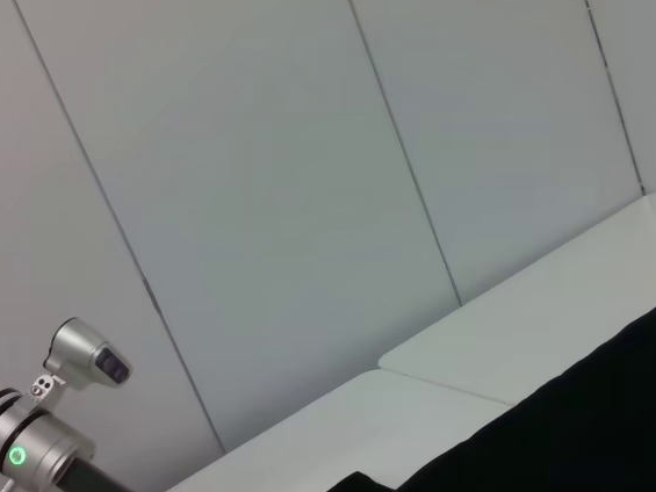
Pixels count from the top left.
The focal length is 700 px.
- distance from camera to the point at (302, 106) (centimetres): 93.2
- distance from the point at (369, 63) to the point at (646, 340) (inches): 20.0
